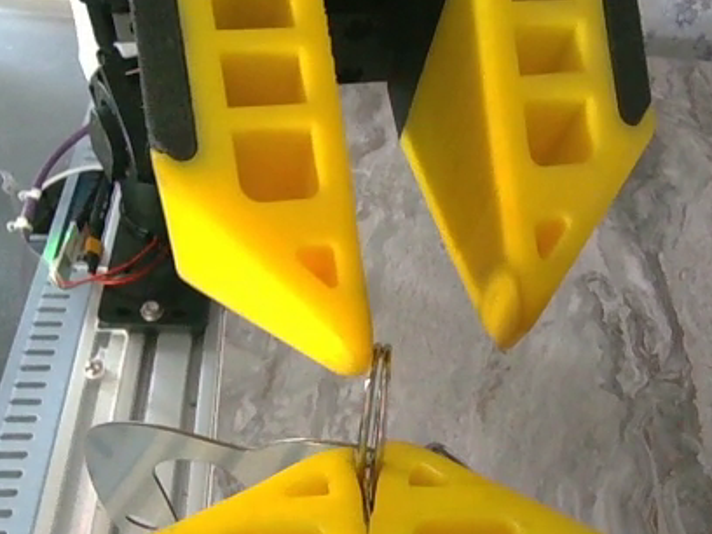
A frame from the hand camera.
Which has the larger depth value, the spot at (480, 353) or the spot at (285, 75)?
(1) the spot at (285, 75)
(2) the spot at (480, 353)
Answer:
2
Now find how far the spot at (285, 75) is from the spot at (348, 51).
(1) 5.0 inches
(2) 11.0 inches
(3) 1.0 inches
(4) 2.3 inches
Answer:
4
Estimate depth: the spot at (444, 253).
(1) 4.8 inches
(2) 9.9 inches
(3) 20.3 inches
Answer:
3
